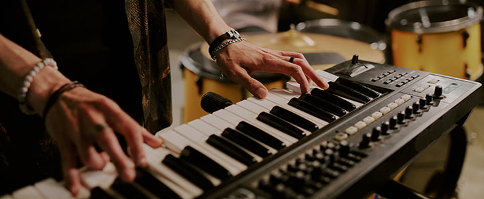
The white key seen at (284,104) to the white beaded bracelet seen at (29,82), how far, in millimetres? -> 383 millimetres
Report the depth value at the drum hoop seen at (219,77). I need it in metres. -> 1.34 metres
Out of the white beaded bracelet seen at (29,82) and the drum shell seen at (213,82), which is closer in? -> the white beaded bracelet
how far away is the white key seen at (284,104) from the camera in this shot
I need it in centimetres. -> 88 centimetres
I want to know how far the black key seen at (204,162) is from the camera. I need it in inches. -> 29 inches
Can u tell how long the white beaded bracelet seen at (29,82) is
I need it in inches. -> 3 inches
